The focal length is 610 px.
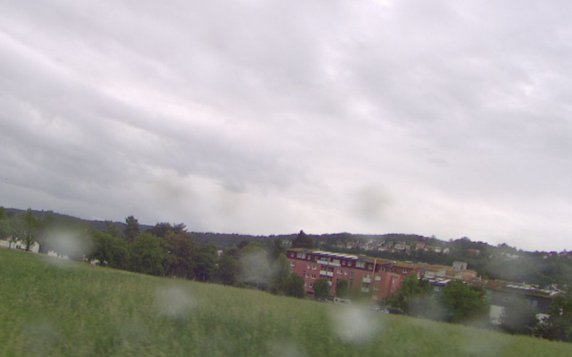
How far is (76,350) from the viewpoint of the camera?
6579 millimetres

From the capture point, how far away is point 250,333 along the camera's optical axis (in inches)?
397

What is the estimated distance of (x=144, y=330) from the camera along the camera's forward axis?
7.67 m

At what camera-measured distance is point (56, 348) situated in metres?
6.55

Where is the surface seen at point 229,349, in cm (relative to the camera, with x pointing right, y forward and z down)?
(-81, 849, 235)

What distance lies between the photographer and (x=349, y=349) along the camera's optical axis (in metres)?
9.15

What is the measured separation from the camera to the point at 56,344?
674 centimetres

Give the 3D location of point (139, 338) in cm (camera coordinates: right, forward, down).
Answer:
(-183, 730, 193)

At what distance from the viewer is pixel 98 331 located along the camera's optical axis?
25.6 feet

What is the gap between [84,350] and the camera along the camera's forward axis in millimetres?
6476

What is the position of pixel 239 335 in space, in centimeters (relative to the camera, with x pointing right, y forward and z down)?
(-78, 995, 252)

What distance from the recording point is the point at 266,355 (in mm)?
8067
